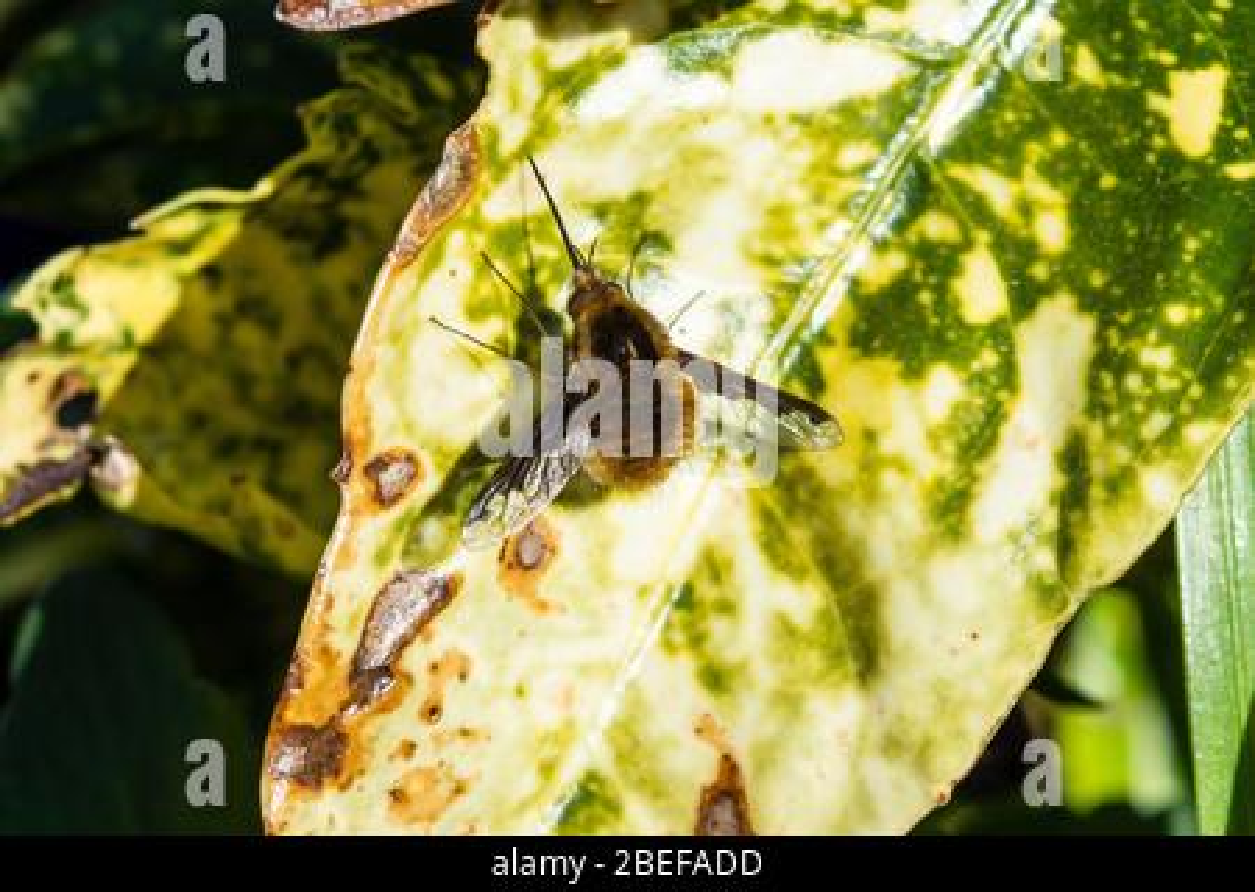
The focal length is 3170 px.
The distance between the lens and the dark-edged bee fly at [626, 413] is 19.2 cm.
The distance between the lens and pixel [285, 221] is 21.8 cm.
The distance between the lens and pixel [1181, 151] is 18.8 cm.
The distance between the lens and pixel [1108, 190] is 18.8 cm.
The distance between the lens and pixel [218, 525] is 21.5 cm.
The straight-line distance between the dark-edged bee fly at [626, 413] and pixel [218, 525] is 3.7 cm.
